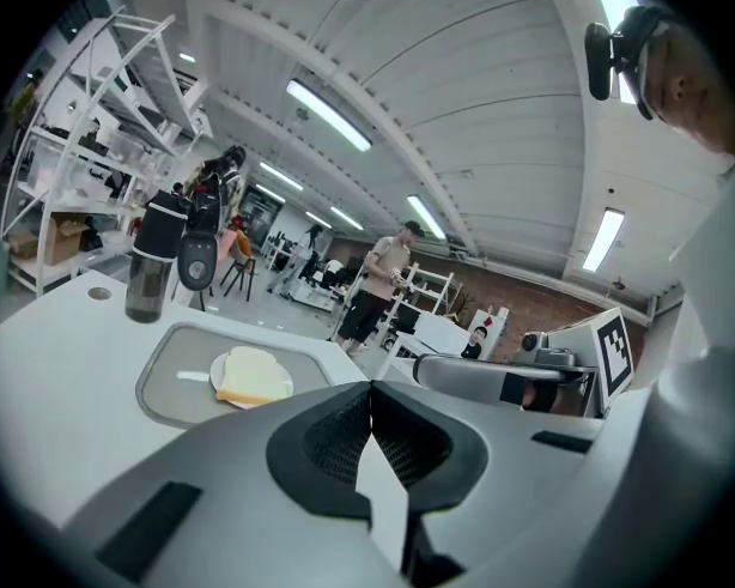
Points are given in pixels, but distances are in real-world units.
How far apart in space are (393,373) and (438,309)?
1.983m

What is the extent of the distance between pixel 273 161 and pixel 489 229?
5404mm

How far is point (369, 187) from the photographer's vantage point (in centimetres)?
364.5

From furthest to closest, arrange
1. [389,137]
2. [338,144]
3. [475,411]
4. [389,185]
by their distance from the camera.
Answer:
[389,185], [338,144], [389,137], [475,411]

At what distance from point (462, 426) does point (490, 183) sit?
291.8cm

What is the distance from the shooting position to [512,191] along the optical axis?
5.913ft

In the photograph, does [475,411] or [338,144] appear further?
[338,144]

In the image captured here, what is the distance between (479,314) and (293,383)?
331.5 cm

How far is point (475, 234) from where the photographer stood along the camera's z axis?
3228 mm

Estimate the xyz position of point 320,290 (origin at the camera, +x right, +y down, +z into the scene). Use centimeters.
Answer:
(-102.1, -7.5, 384.3)

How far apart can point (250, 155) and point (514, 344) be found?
24.563 ft

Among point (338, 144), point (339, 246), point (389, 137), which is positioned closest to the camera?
point (389, 137)

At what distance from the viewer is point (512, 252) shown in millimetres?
3012

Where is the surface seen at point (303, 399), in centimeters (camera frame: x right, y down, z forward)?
(-3.0, 5.0, 7.7)

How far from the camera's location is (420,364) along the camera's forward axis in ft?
0.436

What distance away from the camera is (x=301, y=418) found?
0.065 m

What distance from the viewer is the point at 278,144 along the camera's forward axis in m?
3.118

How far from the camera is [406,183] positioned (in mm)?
2957

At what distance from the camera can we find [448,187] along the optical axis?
2.438m

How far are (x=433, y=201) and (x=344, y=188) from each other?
233.0 centimetres

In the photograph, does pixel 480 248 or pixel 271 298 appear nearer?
pixel 271 298

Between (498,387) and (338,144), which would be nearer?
(498,387)

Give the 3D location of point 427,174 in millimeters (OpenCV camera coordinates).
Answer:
(855, -1700, 2206)
